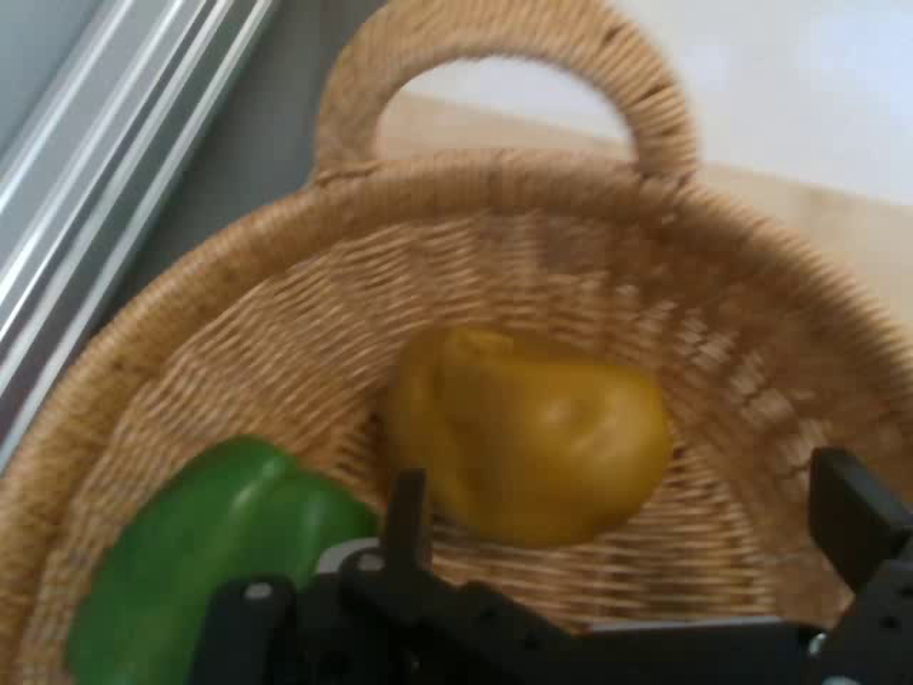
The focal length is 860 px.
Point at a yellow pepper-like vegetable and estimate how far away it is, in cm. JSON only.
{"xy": [528, 434], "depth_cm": 23.5}
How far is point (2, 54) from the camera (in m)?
0.38
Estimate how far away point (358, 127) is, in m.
0.23
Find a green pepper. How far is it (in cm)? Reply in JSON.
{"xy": [200, 562], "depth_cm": 21.6}
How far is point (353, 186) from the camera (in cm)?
23.9
